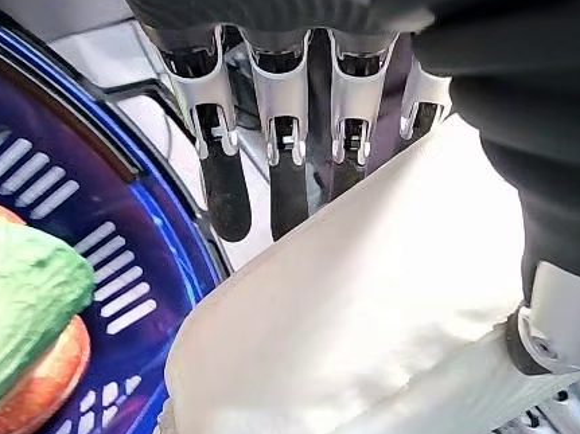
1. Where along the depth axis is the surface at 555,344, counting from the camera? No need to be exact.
The surface at 555,344 sits 3 inches from the camera.
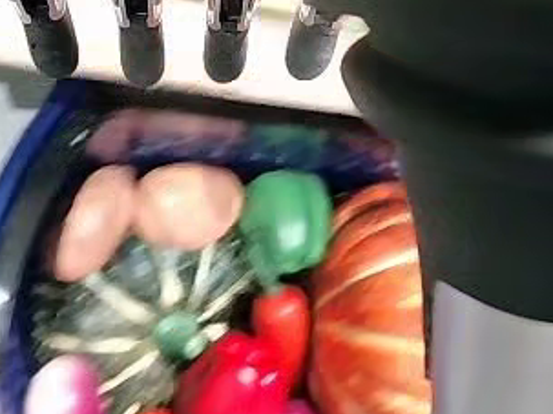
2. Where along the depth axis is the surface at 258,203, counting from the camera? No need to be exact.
The surface at 258,203 sits 18 inches from the camera.
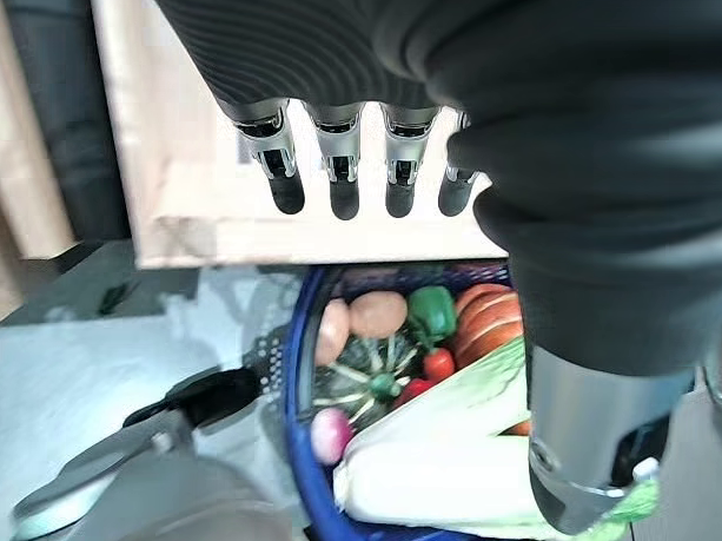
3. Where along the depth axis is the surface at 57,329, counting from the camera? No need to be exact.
The surface at 57,329 sits 24 inches from the camera.
